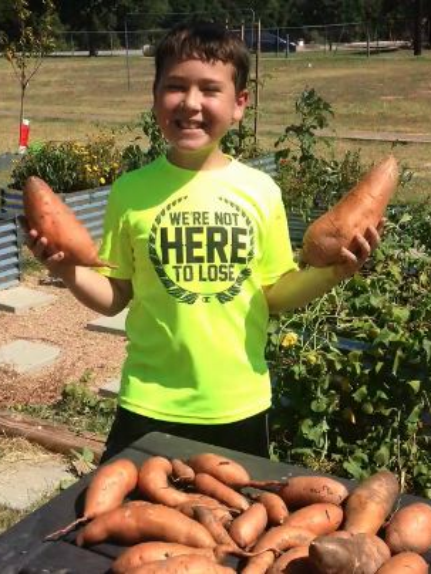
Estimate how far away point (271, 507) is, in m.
1.909
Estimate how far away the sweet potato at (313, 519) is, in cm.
184.6
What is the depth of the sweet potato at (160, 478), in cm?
197.6
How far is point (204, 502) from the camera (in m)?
1.900
